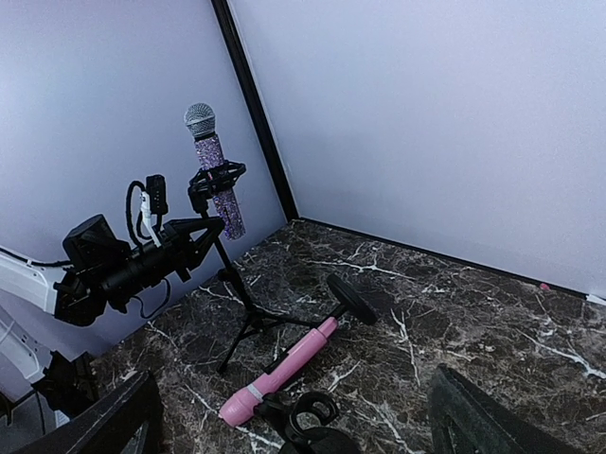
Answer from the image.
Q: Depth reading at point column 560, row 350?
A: 0.351 m
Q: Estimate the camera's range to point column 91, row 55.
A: 0.565 m
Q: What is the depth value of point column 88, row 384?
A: 0.559 m
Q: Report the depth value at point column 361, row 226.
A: 0.816 m
